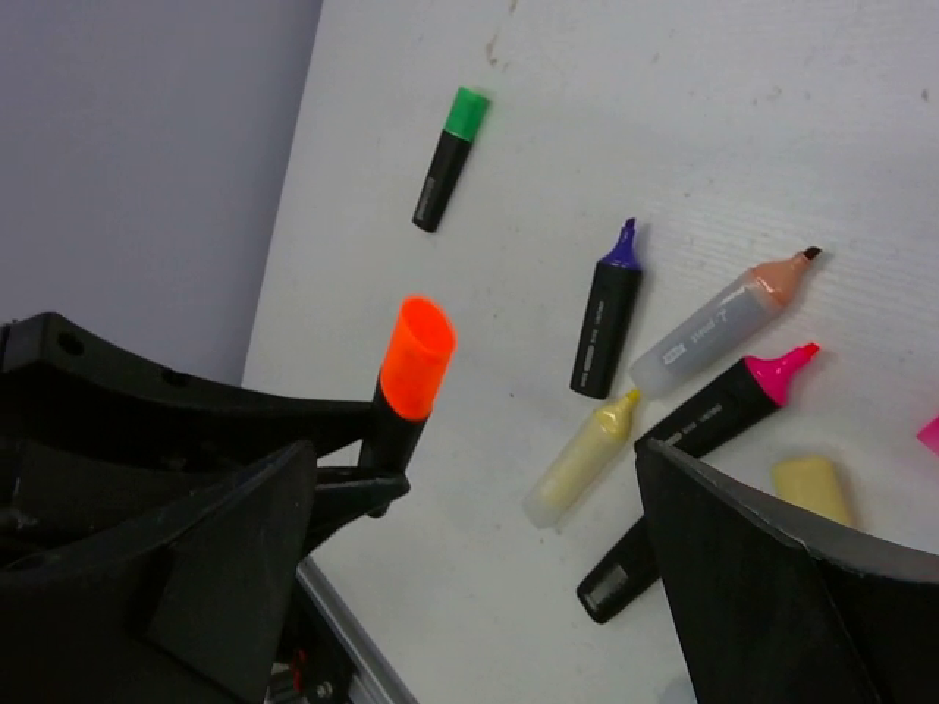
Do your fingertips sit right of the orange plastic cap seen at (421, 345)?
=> yep
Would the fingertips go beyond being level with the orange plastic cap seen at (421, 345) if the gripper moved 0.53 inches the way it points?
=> nope
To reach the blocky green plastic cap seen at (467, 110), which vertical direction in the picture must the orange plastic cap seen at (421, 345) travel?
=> up
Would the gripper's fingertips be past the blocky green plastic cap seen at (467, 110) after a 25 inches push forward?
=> yep
